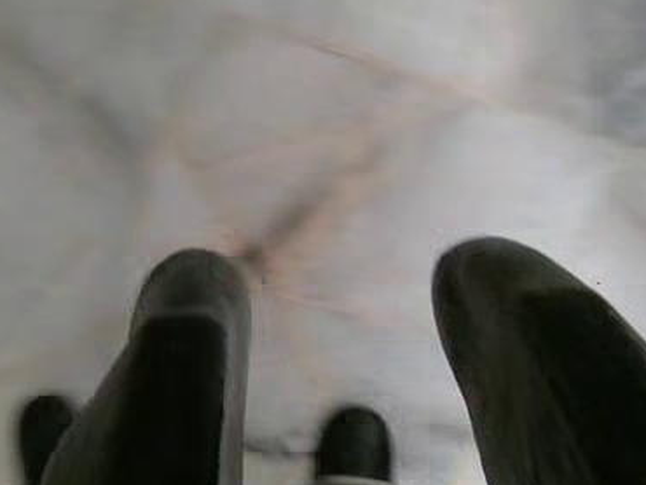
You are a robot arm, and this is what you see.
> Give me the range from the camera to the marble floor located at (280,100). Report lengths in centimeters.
67.7
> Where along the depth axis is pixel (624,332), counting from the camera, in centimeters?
7.4
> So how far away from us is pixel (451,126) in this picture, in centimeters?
67.5
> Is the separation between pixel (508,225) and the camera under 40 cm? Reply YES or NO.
NO
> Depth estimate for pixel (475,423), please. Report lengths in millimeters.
99
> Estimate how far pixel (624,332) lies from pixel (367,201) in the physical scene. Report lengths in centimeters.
59.0
